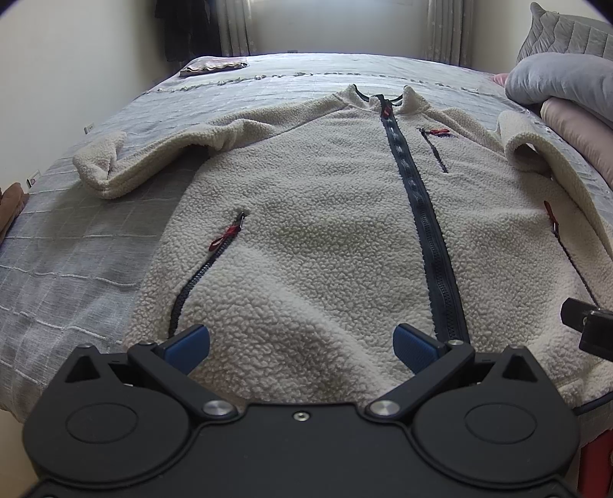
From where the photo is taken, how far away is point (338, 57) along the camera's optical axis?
1.131 metres

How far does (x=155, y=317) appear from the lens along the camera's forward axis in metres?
0.201

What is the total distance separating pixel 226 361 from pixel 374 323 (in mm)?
111

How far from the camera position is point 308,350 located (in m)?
0.171

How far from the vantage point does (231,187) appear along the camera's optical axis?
0.326m

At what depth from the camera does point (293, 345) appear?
0.565 ft

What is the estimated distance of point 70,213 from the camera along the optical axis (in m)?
0.349

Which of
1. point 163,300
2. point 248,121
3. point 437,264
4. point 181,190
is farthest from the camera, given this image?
point 248,121

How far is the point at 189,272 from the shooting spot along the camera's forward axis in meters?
0.222

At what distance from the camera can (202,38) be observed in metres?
1.659

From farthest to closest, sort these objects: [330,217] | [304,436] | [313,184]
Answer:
[313,184] > [330,217] > [304,436]

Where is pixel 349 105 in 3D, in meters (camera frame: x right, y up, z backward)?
(0.100, 0.304, -0.502)

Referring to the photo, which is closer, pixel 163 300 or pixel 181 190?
pixel 163 300

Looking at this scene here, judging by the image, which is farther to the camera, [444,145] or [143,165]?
[444,145]

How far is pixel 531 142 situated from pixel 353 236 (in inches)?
12.42

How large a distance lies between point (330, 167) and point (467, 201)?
6.93 inches

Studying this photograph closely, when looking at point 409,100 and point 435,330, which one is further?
point 409,100

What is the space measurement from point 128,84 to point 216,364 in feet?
6.798

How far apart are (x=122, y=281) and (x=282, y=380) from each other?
20.6 centimetres

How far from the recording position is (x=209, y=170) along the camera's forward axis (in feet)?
1.142

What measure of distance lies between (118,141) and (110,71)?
148.8 centimetres

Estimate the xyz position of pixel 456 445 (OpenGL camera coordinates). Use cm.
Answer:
(3.2, -3.8, -4.2)

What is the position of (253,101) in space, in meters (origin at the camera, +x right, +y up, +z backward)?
(-0.112, 0.380, -0.611)
